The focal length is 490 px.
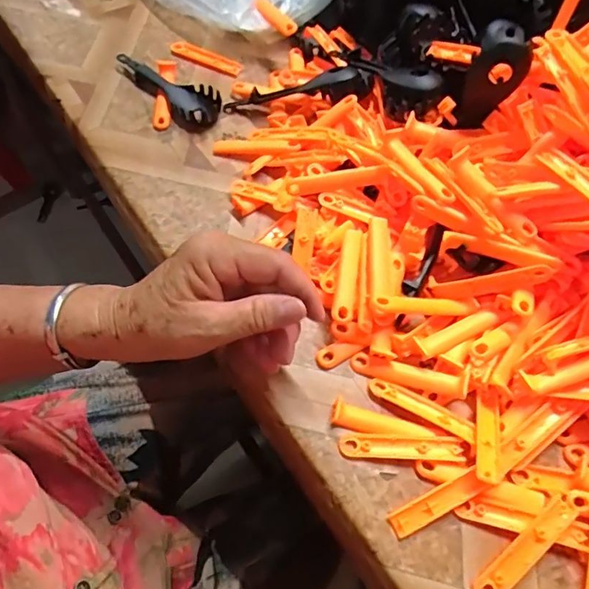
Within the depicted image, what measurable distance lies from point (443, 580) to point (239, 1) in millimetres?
498

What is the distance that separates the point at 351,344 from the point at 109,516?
230mm

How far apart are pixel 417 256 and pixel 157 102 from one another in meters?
0.270

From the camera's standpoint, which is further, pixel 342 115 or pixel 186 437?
pixel 186 437

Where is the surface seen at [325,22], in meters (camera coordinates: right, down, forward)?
(0.032, -0.280, 0.502)

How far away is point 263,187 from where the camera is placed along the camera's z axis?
40.6 cm

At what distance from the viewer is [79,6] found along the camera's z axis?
48.9cm

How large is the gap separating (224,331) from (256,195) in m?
0.161

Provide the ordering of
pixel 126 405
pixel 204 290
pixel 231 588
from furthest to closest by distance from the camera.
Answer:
pixel 126 405 > pixel 231 588 > pixel 204 290

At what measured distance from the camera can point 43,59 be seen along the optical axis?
45.5 centimetres

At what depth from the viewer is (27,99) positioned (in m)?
1.024

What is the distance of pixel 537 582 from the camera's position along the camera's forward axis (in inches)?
11.35

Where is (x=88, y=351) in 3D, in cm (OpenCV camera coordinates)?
(-12.4, 3.5, 28.8)

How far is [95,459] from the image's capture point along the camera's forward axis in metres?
0.415

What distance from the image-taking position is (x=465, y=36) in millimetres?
391

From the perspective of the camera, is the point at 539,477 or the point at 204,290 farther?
the point at 539,477

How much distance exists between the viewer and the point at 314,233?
36.6 centimetres

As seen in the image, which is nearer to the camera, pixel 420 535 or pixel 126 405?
pixel 420 535

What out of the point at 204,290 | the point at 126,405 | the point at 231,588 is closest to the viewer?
the point at 204,290

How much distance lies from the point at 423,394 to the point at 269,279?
0.134 m

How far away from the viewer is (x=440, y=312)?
348 mm

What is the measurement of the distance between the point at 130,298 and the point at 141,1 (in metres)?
0.380

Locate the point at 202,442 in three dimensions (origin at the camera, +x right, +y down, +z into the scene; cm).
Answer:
(-9.5, 15.1, 49.4)
